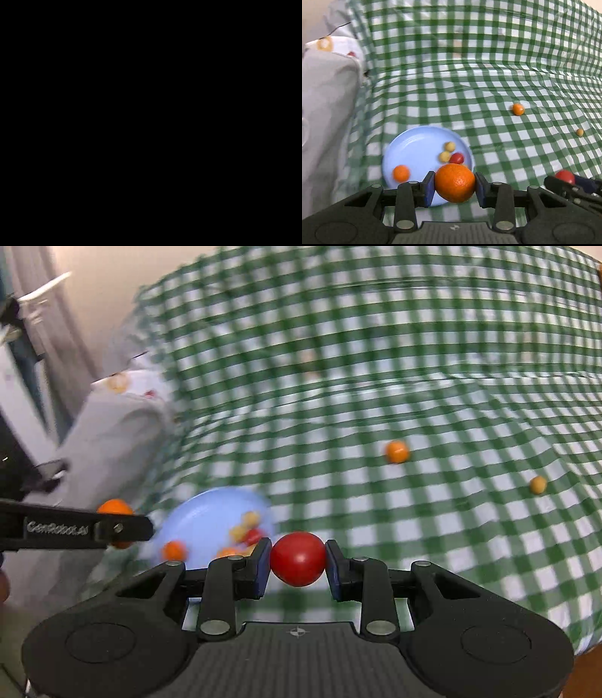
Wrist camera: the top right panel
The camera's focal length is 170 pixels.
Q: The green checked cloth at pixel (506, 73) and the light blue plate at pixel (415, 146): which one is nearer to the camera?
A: The light blue plate
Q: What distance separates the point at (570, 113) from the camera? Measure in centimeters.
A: 52.1 centimeters
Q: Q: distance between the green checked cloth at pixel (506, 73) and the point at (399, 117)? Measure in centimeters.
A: 43.2 centimeters
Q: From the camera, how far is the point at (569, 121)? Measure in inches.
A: 19.5 inches
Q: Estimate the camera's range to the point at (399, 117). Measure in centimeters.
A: 43.7 centimeters
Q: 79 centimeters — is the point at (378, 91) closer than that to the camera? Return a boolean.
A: True
